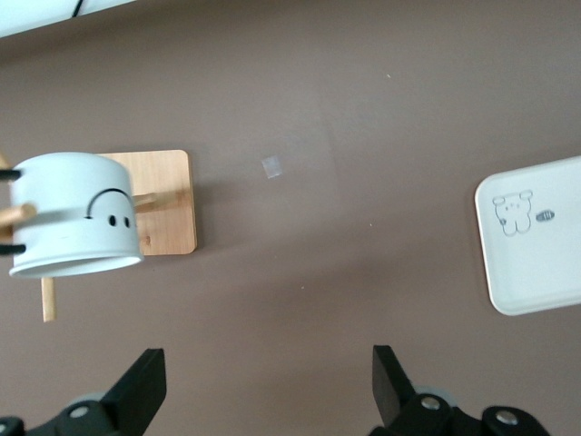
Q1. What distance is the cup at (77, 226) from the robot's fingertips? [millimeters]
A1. 190 mm

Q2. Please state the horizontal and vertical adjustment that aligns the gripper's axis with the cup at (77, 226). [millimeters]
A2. left 152 mm, up 50 mm

